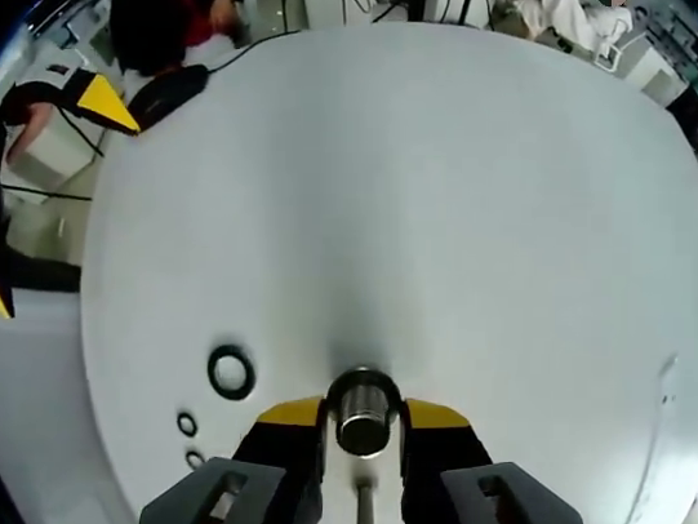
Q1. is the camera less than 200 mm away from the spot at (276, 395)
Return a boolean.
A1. True

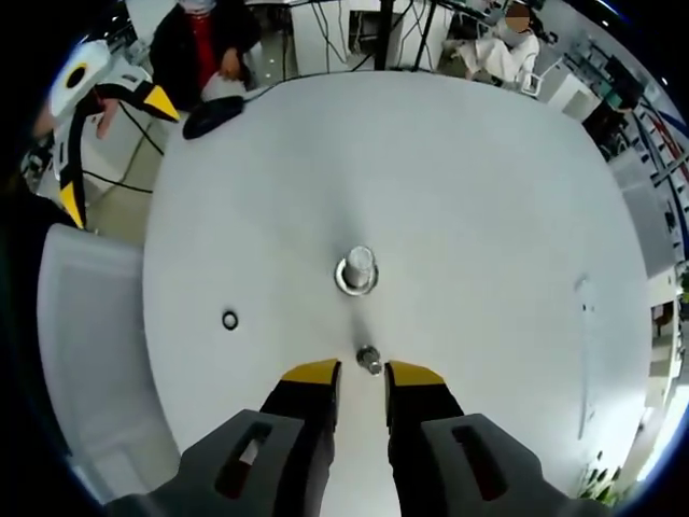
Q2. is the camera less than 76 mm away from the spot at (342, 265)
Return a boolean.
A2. False

